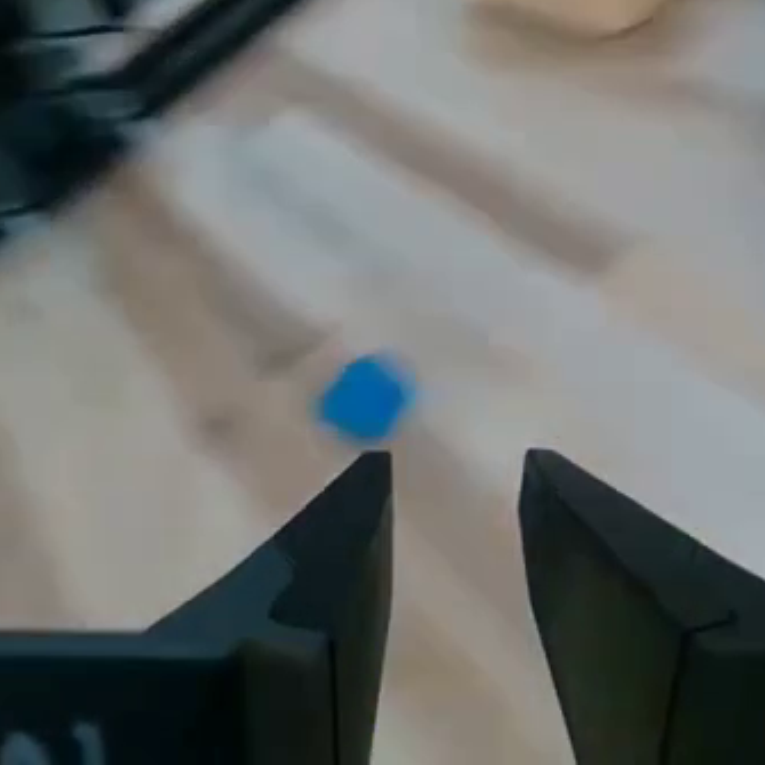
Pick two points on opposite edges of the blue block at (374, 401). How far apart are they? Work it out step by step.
Actual size ≈ 3.3 cm
Endpoints: (339, 377), (400, 418)
Size in pixels = √((400 − 339)² + (418 − 377)²) = 73 px
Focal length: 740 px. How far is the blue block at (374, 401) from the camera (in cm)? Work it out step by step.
Depth = focal length × actual size / size in pixels = 740 × 3.3 / 73 = 33.5 cm
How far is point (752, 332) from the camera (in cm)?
29.2
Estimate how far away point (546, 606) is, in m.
0.09
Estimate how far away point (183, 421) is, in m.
0.38
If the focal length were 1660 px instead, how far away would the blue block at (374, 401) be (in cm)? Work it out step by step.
Depth = focal length × actual size / size in pixels = 1660 × 3.3 / 73 = 75.0 cm
